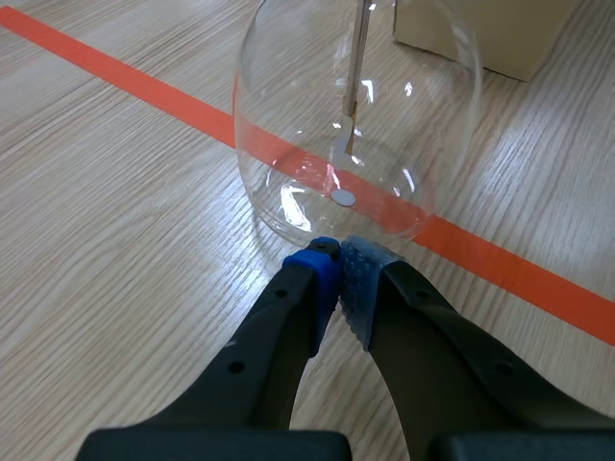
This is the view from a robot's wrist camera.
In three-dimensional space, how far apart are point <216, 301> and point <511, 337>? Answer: 4.8 inches
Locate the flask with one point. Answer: <289, 126>
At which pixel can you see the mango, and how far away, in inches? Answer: not in this picture
